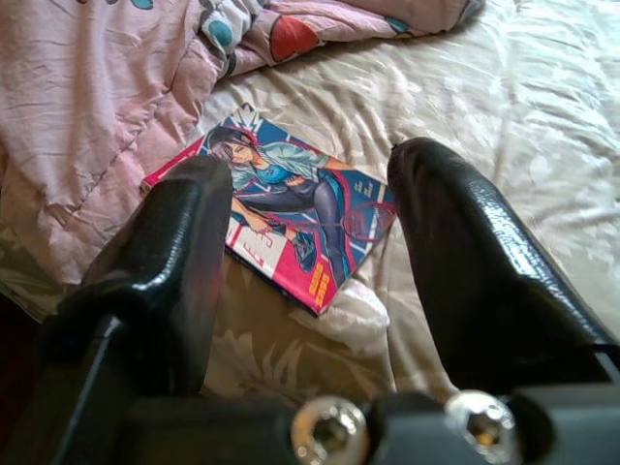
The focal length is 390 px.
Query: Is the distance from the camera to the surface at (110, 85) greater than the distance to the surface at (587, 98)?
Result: Nope.
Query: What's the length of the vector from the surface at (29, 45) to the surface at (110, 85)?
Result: Roughly 75 mm.
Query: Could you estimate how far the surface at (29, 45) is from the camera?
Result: Roughly 355 mm.
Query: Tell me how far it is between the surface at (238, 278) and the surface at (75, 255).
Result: Roughly 140 mm.
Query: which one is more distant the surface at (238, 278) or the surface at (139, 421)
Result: The surface at (238, 278).
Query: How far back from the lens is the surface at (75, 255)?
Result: Roughly 329 mm.
